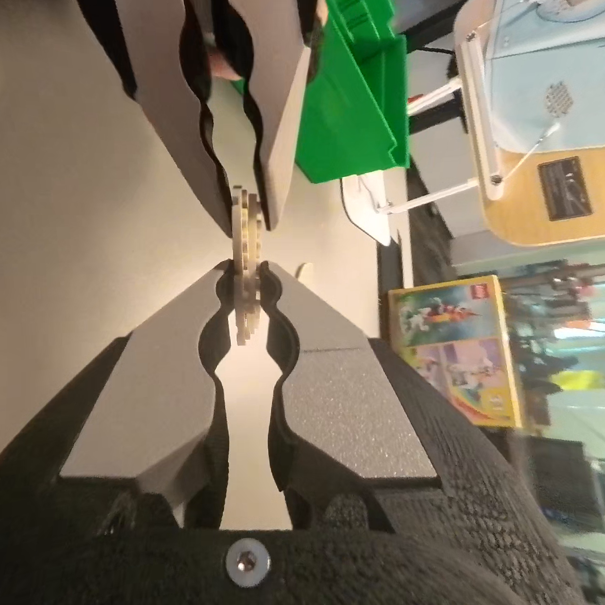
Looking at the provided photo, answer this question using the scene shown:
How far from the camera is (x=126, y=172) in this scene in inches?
8.67

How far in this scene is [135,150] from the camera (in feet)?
0.750

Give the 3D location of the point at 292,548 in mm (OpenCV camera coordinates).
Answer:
(-2, 33, 52)

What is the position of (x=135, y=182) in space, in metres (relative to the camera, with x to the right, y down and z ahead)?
(-0.106, -0.075, 0.225)

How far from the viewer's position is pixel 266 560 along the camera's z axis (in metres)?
0.051

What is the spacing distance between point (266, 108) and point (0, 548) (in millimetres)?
137

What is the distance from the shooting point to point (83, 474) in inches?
2.38

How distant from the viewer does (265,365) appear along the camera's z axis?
31.5cm

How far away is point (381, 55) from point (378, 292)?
0.999 feet

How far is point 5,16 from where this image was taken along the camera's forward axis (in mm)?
169

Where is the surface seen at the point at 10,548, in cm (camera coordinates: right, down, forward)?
(-4.3, 3.6, 5.0)

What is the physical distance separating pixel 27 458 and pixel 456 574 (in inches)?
2.72

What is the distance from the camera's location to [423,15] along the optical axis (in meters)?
2.484

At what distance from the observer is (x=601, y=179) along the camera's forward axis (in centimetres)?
46.9

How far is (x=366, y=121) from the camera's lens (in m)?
0.347
